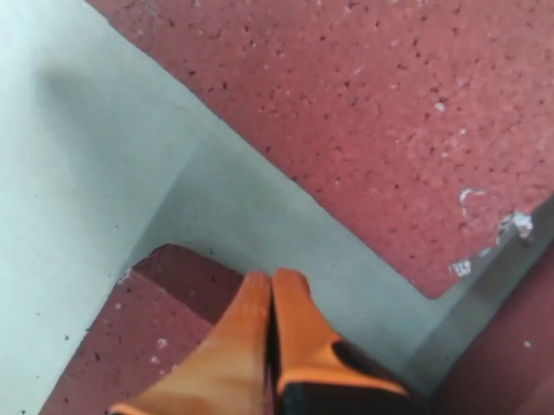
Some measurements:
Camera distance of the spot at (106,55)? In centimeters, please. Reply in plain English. The spot at (106,55) is at a depth of 18.2cm.
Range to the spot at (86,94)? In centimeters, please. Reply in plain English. In camera coordinates, the spot at (86,94) has a depth of 18.7cm.
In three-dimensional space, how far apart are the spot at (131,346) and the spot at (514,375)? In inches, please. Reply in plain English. The distance separating the spot at (131,346) and the spot at (514,375) is roughly 5.0in.
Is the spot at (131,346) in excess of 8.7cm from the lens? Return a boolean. true
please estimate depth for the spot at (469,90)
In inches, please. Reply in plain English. Seen from the camera, the spot at (469,90) lies at a depth of 4.6in.
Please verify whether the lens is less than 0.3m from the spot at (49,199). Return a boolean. true
